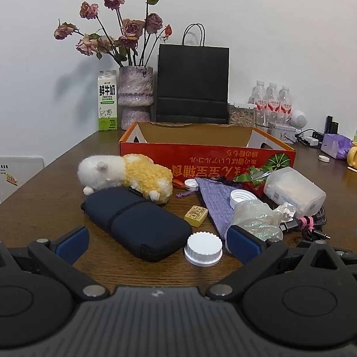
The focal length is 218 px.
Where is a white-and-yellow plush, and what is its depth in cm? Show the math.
Position in the image: (125, 177)
Edges: (78, 166), (172, 183)
Span in pixels = sqrt((172 - 78)**2 + (183 - 166)**2) = 96 px
Real span ~ 13.1 cm
Distance from the camera = focal length * real span / span in pixels = 218 * 13.1 / 96 = 29.7 cm
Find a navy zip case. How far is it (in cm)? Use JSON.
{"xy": [137, 220], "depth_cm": 23.0}
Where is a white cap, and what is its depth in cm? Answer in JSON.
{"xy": [203, 249], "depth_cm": 20.5}
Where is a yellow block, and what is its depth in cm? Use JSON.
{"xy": [196, 215], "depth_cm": 27.0}
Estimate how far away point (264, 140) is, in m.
0.488
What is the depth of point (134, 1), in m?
0.682
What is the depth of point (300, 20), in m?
0.626
